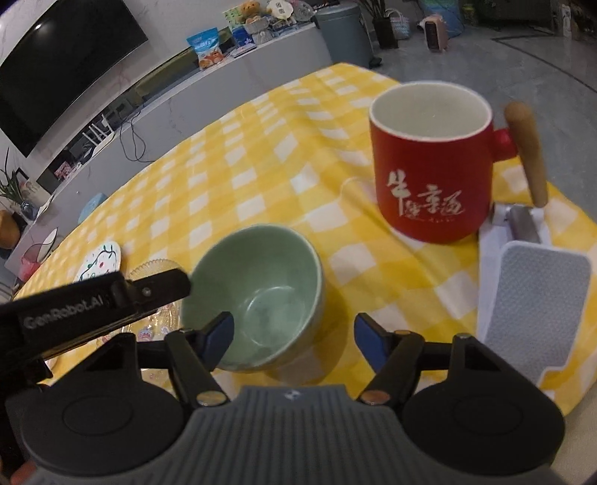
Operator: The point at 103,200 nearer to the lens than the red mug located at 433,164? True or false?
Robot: false
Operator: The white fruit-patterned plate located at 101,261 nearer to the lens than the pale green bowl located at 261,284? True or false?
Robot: false
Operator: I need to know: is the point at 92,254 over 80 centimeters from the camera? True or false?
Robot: false
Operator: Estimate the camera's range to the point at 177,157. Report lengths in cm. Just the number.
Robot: 44.5
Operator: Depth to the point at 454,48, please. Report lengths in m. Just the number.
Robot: 1.184
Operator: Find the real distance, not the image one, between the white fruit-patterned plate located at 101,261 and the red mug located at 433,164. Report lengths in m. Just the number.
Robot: 0.428
